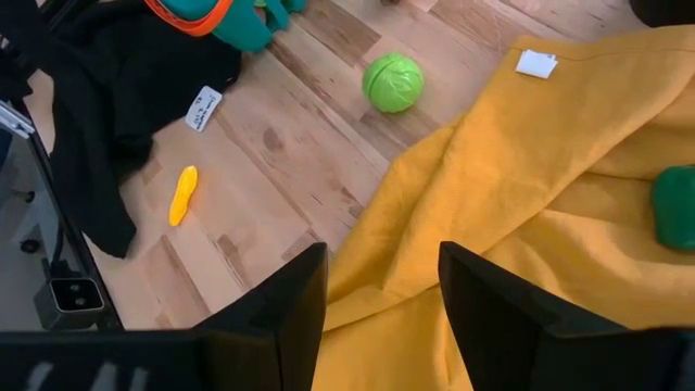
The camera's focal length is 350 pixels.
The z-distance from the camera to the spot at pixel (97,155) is 40 centimetres.
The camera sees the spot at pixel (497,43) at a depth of 31 centimetres.
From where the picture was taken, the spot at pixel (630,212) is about 24 centimetres away.
